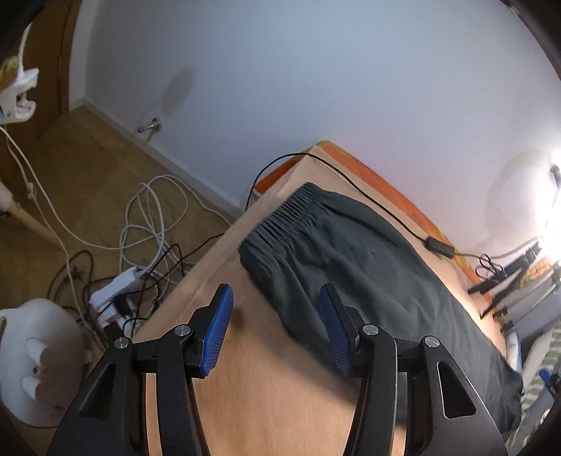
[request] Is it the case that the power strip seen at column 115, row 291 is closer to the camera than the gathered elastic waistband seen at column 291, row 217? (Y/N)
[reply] N
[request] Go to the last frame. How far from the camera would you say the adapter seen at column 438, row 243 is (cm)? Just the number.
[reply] 29.2
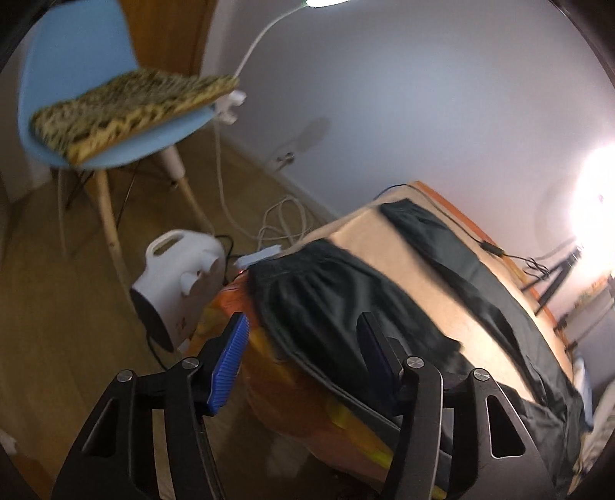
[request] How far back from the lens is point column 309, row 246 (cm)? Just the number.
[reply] 26.6
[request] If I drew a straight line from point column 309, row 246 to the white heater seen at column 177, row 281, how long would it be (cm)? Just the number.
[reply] 23.3
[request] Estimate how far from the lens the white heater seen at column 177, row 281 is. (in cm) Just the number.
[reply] 34.6
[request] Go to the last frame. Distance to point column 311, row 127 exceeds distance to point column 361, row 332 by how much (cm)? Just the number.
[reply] 65.9
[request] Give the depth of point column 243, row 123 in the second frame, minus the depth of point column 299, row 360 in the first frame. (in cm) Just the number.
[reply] 82.7
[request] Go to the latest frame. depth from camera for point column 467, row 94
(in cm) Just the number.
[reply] 39.0
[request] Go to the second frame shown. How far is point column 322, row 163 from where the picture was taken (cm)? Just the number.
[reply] 80.4
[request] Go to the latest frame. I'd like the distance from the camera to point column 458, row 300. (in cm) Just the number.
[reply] 29.3
